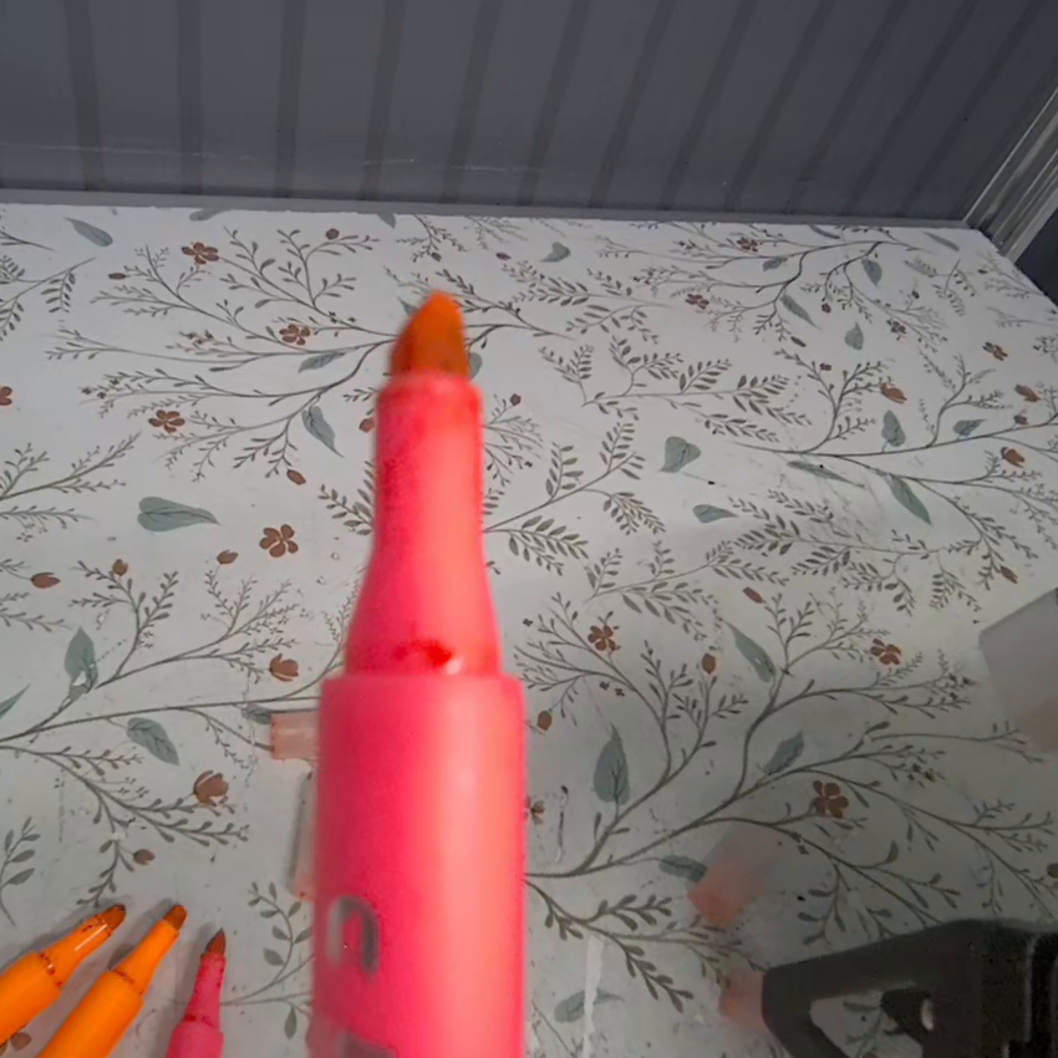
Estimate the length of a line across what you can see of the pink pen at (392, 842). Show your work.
Real span ≈ 1.3 cm
Edges: (316, 842), (522, 843)
Apparent span = sqrt((522 - 316)^2 + (843 - 842)^2) = 206 px
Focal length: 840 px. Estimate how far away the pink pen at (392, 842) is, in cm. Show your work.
Distance from the camera = focal length * real span / apparent span = 840 * 1.3 / 206 = 5.3 cm
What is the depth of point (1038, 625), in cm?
19.4
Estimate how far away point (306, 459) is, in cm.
38.3
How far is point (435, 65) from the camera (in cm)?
50.0
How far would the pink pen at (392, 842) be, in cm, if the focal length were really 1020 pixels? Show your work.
Distance from the camera = focal length * real span / apparent span = 1020 * 1.3 / 206 = 6.4 cm
